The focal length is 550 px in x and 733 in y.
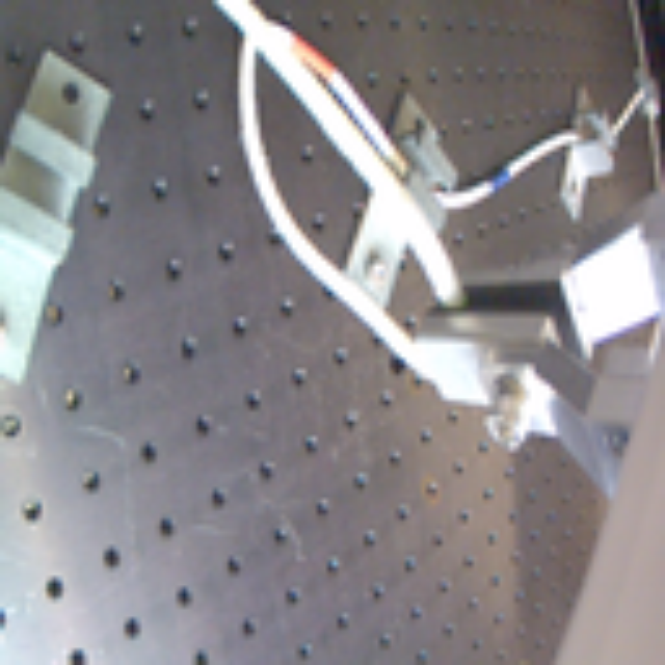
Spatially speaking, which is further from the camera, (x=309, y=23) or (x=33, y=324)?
(x=309, y=23)

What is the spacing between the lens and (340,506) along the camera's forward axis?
10.26 inches

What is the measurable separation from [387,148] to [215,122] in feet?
0.294

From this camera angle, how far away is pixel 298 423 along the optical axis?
0.807ft

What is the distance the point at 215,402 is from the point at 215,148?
0.080 metres

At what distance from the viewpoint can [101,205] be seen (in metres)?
0.195

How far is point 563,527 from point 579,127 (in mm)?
245

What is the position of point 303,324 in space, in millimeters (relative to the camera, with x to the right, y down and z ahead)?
(-11, -2, 248)

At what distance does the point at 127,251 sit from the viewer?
19.8 cm

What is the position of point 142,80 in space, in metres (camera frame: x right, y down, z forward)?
(-0.073, -0.075, 0.200)

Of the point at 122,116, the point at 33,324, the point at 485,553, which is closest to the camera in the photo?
the point at 33,324

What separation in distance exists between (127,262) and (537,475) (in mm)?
302

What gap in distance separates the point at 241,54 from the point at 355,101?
59 mm

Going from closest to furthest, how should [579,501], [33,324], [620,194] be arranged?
[33,324]
[579,501]
[620,194]

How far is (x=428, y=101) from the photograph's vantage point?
30.0 centimetres

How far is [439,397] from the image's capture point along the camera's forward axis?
302 millimetres

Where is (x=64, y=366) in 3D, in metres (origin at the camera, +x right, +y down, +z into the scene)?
(-0.096, 0.010, 0.183)

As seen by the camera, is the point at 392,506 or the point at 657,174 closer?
the point at 392,506

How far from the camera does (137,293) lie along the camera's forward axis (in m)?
0.201

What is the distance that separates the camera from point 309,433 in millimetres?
250

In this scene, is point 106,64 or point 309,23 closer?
point 106,64

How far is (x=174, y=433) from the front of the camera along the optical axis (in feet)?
0.688

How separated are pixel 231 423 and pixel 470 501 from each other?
0.168 m
